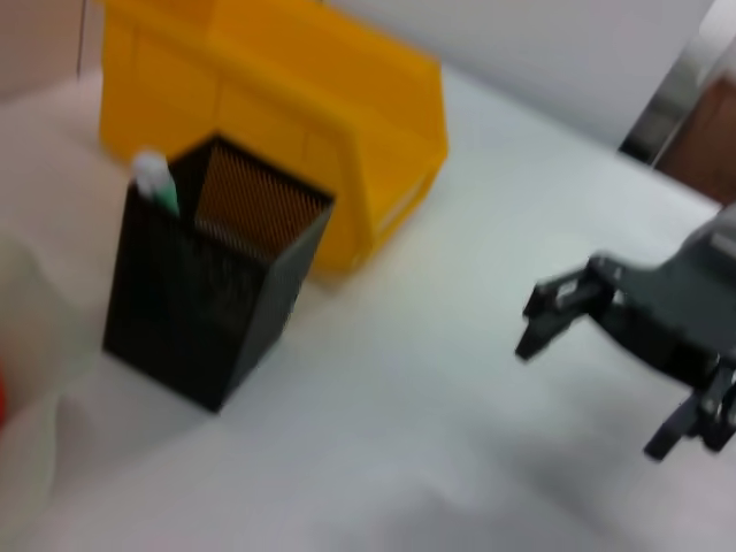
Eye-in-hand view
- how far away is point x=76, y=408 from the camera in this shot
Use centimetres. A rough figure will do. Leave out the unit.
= 33
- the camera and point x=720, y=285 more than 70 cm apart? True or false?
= false
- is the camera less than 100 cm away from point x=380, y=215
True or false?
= true
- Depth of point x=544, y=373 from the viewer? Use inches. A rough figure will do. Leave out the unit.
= 18
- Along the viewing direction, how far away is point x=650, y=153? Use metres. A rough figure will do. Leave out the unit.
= 2.44
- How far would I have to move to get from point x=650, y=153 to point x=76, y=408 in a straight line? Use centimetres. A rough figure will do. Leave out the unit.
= 244
